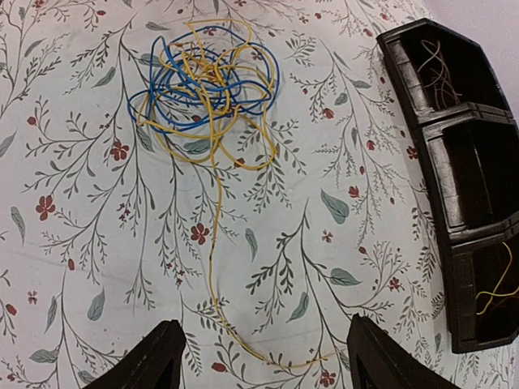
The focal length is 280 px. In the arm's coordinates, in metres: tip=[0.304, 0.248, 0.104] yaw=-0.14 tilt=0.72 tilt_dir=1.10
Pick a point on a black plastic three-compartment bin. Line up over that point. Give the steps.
Black plastic three-compartment bin: at (460, 121)
Going straight down, the gripper lands at: (224, 297)
Offset right in the image ≈ 0.214 m
Offset up in the image ≈ 0.144 m
Image right, in the arm's axes = (cos(yaw), sin(yaw)) = (cos(-0.14), sin(-0.14)) = (0.990, -0.140)
Image up, in the arm's axes = (-sin(yaw), cos(yaw)) = (0.140, 0.990)
Move = offset right · image right + offset up · image up = 0.214 · (0.990, -0.140) + 0.144 · (0.140, 0.990) = (0.232, 0.113) m
Goal = tip + move = (0.304, 0.248) + (0.232, 0.113) = (0.536, 0.361) m
Distance to move = √(0.232² + 0.113²) = 0.258 m
Already lined up (within 0.02 m)? 0.258 ≥ 0.02, so no
